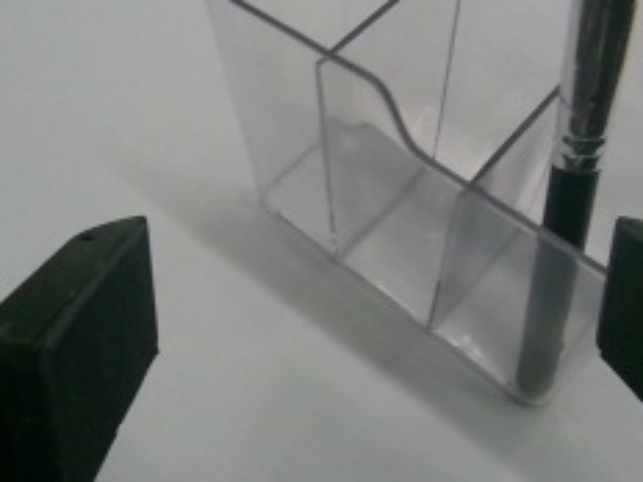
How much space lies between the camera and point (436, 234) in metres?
0.151

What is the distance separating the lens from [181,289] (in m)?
0.218

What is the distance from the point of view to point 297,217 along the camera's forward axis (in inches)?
8.60

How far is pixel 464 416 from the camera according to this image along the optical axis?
18.8 cm

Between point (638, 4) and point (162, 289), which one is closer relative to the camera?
point (638, 4)

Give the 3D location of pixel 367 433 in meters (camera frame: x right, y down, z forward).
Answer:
(0.014, 0.060, 0.188)

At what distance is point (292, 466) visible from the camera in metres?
0.184

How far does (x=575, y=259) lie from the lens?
110 millimetres

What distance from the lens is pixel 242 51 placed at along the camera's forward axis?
0.155 metres

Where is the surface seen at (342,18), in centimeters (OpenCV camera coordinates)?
(0.7, -7.4, 19.7)

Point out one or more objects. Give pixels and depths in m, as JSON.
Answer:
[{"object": "organizer", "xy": [386, 159], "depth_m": 0.142}]

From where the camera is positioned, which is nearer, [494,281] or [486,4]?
[494,281]

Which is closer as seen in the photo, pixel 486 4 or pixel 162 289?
pixel 486 4

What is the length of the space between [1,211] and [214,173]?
0.087 m

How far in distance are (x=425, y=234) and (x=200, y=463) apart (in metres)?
0.100

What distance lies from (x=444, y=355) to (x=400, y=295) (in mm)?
24

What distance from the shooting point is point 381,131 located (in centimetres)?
13.5

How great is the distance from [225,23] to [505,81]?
8.8 cm
